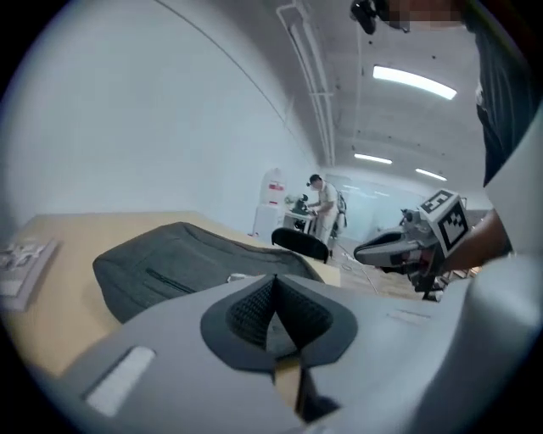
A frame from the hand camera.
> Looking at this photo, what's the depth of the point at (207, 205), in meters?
0.966
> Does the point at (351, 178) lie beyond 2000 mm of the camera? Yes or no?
Yes.
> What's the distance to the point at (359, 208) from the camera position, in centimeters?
369.7
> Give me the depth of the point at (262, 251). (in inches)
15.1
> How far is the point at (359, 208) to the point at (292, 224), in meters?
2.605
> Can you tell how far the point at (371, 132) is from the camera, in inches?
104.6
